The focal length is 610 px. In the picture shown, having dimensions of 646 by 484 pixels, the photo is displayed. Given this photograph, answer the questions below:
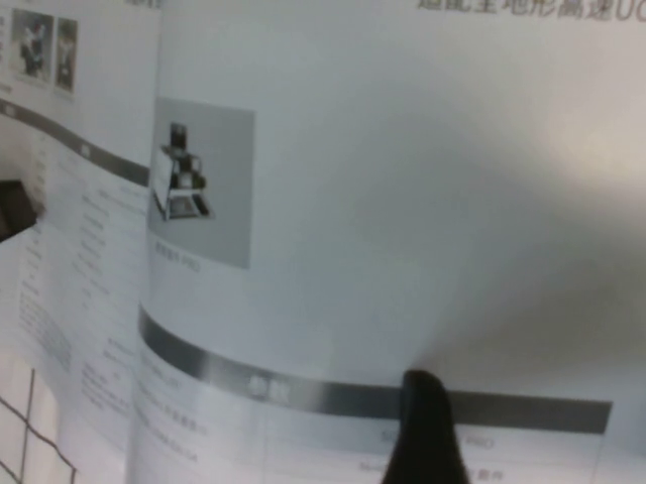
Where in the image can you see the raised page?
[404, 202]

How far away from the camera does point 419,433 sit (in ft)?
0.302

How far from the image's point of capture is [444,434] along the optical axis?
92 mm

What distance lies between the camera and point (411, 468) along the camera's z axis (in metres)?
0.084

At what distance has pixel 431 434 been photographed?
9.2cm
